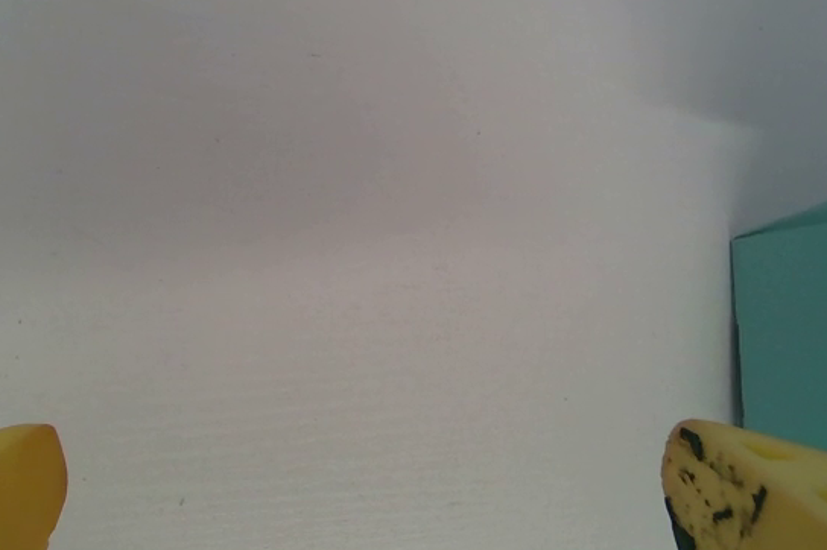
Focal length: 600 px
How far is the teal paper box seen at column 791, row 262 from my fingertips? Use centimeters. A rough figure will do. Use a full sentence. The distance separating the teal paper box seen at column 791, row 262 from the fingertips is 19 cm.
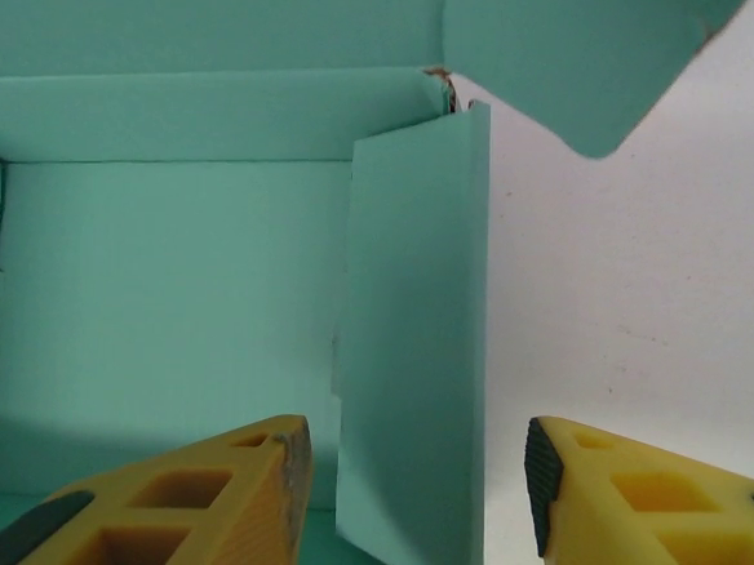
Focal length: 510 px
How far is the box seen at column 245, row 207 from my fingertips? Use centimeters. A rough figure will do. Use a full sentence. The distance separating the box seen at column 245, row 207 from the fingertips is 9 cm.
